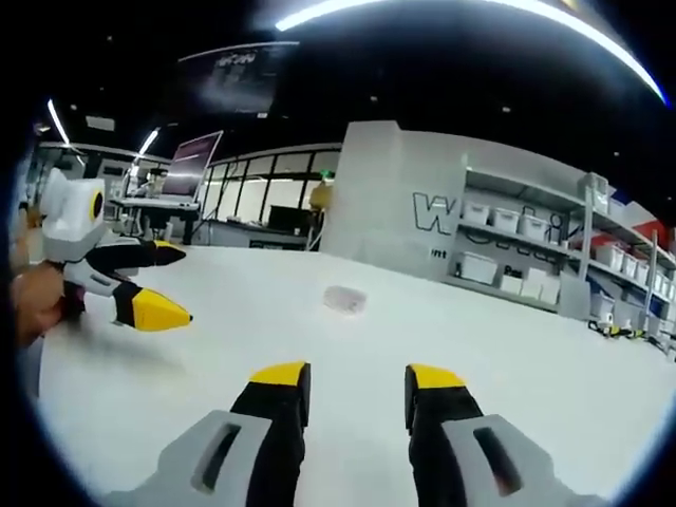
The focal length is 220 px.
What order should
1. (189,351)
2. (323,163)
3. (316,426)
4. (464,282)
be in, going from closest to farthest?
(316,426), (189,351), (464,282), (323,163)

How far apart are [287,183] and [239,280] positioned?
4.178 m

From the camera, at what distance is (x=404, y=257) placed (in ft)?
4.372

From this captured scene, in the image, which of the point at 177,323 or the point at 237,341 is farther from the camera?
the point at 237,341

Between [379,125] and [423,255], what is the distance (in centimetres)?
242.1

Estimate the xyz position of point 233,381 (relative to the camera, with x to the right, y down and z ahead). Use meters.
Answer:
(-0.090, 0.091, 0.136)

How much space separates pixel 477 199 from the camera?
7.660ft

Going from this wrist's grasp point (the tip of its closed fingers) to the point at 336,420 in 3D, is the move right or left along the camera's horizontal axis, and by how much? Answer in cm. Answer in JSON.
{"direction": "left", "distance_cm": 2.2}

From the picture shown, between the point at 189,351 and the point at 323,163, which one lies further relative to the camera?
the point at 323,163

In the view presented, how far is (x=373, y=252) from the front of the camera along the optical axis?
4.626 ft

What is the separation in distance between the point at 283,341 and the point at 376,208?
2749 millimetres

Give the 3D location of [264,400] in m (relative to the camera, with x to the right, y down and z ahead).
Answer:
(-0.034, 0.054, 0.070)

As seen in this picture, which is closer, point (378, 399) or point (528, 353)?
point (378, 399)

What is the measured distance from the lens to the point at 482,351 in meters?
0.275

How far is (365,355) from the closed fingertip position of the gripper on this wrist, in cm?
11.3

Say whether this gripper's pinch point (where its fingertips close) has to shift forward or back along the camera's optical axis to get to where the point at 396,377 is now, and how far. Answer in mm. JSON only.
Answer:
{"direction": "forward", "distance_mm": 66}

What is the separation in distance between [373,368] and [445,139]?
3133mm

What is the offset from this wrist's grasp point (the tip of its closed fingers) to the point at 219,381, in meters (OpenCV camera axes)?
(-0.111, 0.035, 0.001)

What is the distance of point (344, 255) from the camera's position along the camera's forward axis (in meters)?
2.987

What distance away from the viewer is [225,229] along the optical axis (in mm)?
2208

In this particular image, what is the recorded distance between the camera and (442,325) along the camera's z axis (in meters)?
0.373

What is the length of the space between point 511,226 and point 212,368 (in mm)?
2458

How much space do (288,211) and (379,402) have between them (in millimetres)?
3500

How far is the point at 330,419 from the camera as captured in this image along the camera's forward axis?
0.409 feet

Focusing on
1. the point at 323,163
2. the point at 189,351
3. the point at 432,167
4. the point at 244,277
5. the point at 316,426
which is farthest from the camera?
the point at 323,163

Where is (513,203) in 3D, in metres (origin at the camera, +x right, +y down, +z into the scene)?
(2.014, -0.742, 2.153)

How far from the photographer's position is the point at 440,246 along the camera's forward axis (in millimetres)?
2573
